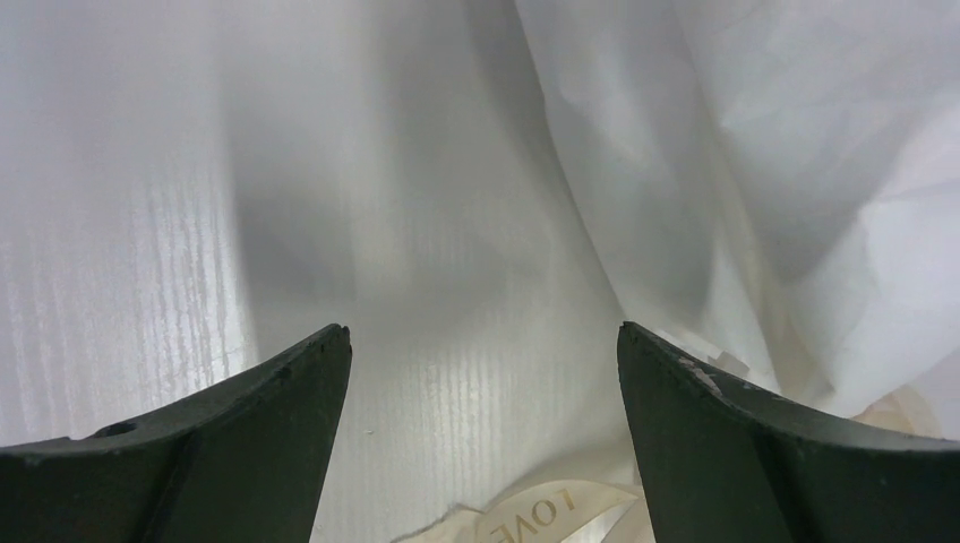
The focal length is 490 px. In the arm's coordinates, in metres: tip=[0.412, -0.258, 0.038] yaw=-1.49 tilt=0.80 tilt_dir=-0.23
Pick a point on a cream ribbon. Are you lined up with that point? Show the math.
Cream ribbon: at (541, 515)
Going straight down, the gripper lands at: (463, 319)
Gap right in the picture ≈ 0.032 m
Gap up in the picture ≈ -0.083 m
Picture right, in the arm's axes = (cos(yaw), sin(yaw)) = (cos(-1.49), sin(-1.49)) = (0.081, -0.997)
Picture up, in the arm's axes = (-sin(yaw), cos(yaw)) = (0.997, 0.081)
Move = gap right * picture right + gap up * picture up = 0.032 * (0.081, -0.997) + (-0.083) * (0.997, 0.081) = (-0.080, -0.039) m
New position = tip + move = (0.412, -0.258) + (-0.080, -0.039) = (0.332, -0.297) m
Distance to move = sqrt((-0.080)^2 + (-0.039)^2) = 0.089 m
Lined up (within 0.02 m)? 0.089 >= 0.02, so no
